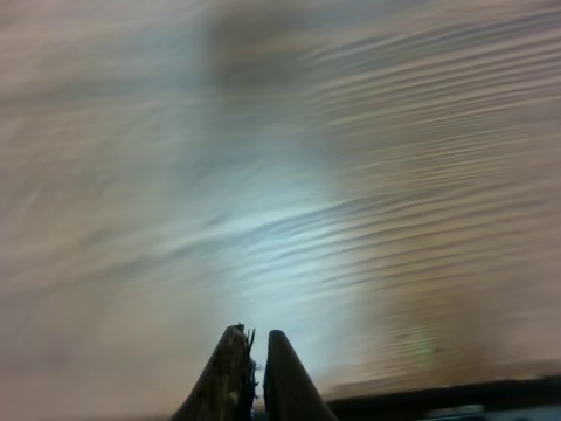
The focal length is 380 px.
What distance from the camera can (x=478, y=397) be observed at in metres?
0.335

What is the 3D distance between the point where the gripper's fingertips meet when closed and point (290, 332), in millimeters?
205

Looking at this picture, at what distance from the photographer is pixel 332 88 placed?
198 millimetres

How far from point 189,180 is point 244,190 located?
32 millimetres

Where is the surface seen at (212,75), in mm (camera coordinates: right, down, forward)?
(-35, -68, 189)

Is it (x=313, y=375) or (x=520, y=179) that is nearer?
(x=520, y=179)

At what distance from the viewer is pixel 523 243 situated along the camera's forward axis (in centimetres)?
26.5

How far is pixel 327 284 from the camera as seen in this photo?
0.883ft

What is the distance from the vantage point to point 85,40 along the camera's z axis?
17.5 centimetres

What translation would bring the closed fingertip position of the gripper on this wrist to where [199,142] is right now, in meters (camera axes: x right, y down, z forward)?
(-0.041, -0.072, 0.112)

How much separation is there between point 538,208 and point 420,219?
0.078m

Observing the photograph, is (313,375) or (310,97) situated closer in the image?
(310,97)

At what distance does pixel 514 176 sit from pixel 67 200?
0.885 feet

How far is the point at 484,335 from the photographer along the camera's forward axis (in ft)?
1.020

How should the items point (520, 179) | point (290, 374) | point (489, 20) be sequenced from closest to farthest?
1. point (290, 374)
2. point (489, 20)
3. point (520, 179)

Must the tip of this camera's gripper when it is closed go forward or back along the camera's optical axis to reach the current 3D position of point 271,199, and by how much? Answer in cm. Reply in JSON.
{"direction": "forward", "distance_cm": 13.5}

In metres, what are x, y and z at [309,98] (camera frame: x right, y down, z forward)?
(0.015, -0.059, 0.200)

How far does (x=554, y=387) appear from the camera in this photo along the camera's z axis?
13.39 inches

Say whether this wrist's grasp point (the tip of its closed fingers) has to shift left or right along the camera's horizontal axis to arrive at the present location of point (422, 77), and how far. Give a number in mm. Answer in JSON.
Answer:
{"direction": "right", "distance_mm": 78}

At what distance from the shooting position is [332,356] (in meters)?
0.310

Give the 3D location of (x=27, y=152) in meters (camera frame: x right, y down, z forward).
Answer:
(-0.139, -0.032, 0.200)

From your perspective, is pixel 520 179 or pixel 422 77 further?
pixel 520 179

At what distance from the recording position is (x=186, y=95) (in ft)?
0.633

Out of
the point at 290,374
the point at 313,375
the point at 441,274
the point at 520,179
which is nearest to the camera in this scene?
the point at 290,374

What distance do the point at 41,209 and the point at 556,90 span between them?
0.300 metres

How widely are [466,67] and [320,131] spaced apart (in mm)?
81

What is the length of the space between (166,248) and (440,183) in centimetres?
17.5
